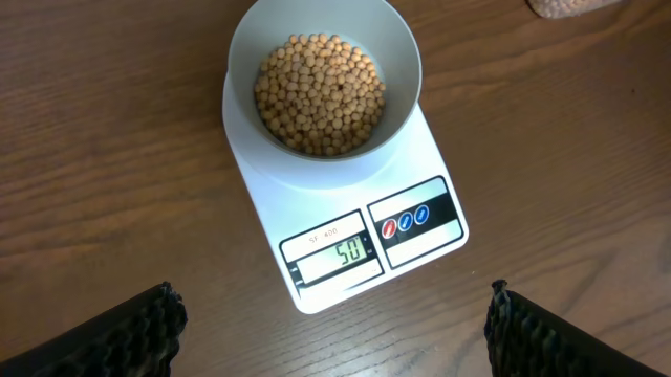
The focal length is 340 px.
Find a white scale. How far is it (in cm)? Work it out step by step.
Location: (316, 204)
Edges: (253, 205), (430, 134)
Apparent size = √((430 − 253)² + (205 − 134)²) = 191 px
True size ≈ 15.0 cm
Distance = focal length × true size / apparent size = 340 × 15.0 / 191 = 26.7 cm
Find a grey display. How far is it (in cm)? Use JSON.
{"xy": [338, 254], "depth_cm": 26.2}
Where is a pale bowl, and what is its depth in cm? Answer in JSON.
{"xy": [404, 63], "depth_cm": 22.8}
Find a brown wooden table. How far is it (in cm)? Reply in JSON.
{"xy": [106, 157], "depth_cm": 26.9}
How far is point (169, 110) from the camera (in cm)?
27.8
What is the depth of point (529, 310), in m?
0.08
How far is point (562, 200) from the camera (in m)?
0.31
